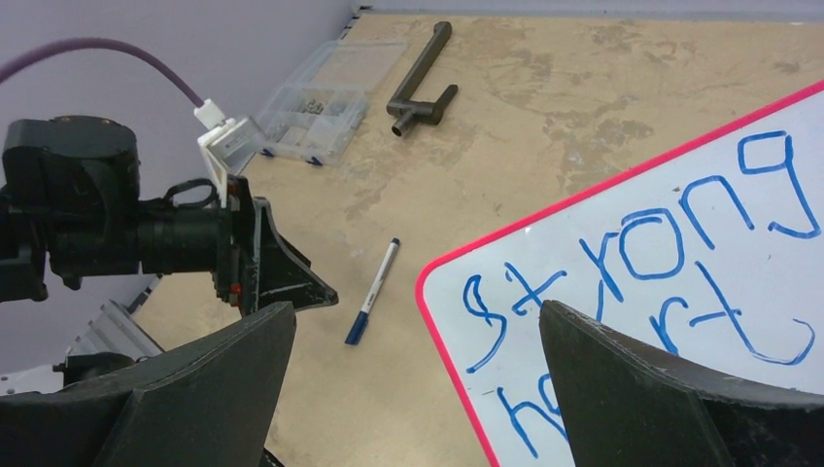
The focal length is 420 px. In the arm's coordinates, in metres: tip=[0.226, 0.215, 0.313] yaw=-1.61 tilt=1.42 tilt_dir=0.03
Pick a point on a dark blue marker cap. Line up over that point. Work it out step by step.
Dark blue marker cap: pixel (361, 320)
Spot straight below the gripper: (520, 416)
Gap right in the image ~ -0.187 m
Gap up in the image ~ 0.138 m
Image right, in the arm's axes = (cos(yaw), sin(yaw)) = (cos(-1.61), sin(-1.61)) = (-0.039, -0.999)
Image up, in the arm's axes = (-sin(yaw), cos(yaw)) = (0.999, -0.039)
Move = gap right * image right + gap up * image up = -0.187 * (-0.039, -0.999) + 0.138 * (0.999, -0.039) = (0.145, 0.181) m
Goal = tip + move = (0.226, 0.215) + (0.145, 0.181) = (0.371, 0.396) m
Distance to move = sqrt(0.145**2 + 0.181**2) = 0.232 m
Lined up before moving (within 0.02 m)? 0.232 >= 0.02, so no
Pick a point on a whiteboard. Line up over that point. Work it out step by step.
Whiteboard: pixel (679, 252)
Spot straight below the gripper: (520, 416)
Gap right in the image ~ 0.122 m
Gap up in the image ~ 0.082 m
Image right, in the arm's axes = (cos(yaw), sin(yaw)) = (cos(-1.61), sin(-1.61)) = (-0.039, -0.999)
Image up, in the arm's axes = (-sin(yaw), cos(yaw)) = (0.999, -0.039)
Move = gap right * image right + gap up * image up = 0.122 * (-0.039, -0.999) + 0.082 * (0.999, -0.039) = (0.077, -0.125) m
Goal = tip + move = (0.226, 0.215) + (0.077, -0.125) = (0.303, 0.090) m
Distance to move = sqrt(0.077**2 + (-0.125)**2) = 0.147 m
Lined up before moving (within 0.02 m)? 0.147 >= 0.02, so no
